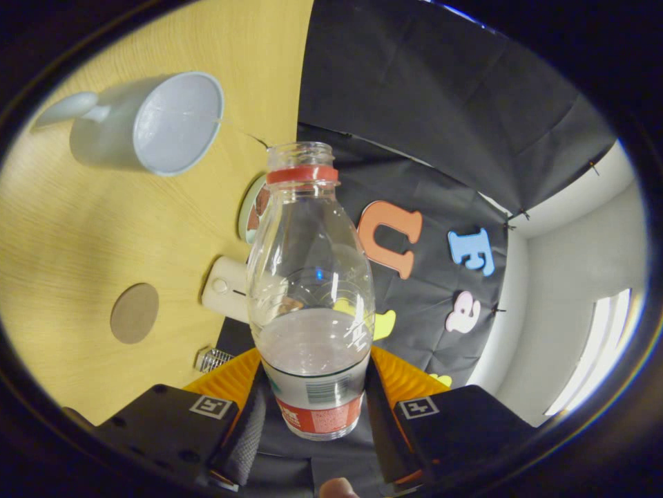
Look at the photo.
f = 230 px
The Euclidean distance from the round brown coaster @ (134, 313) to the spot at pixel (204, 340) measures 13.8 in.
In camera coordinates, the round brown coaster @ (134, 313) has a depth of 8.7 in.
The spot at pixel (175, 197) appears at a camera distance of 10.6 in.
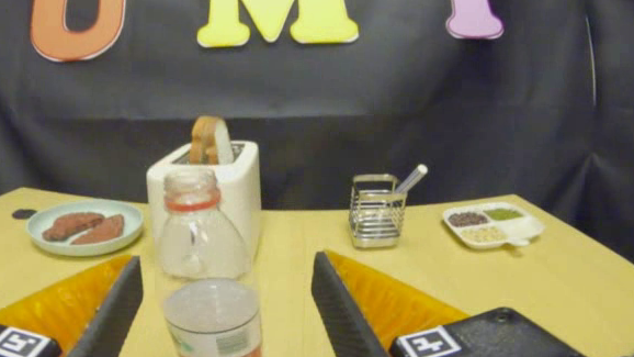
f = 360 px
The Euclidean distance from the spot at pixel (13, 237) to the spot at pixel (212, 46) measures 23.1 in.
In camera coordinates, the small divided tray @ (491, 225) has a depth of 20.9 in.
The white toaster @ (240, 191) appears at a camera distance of 16.9 in.
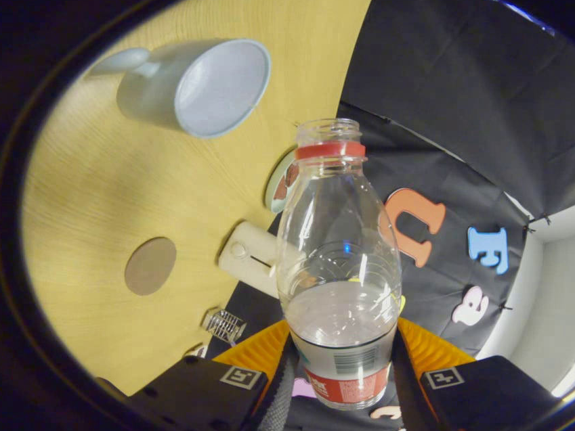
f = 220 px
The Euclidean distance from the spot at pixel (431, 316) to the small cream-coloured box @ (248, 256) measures 35.0 in.
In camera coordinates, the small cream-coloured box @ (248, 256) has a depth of 18.3 in.
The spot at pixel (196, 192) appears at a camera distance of 13.5 in.
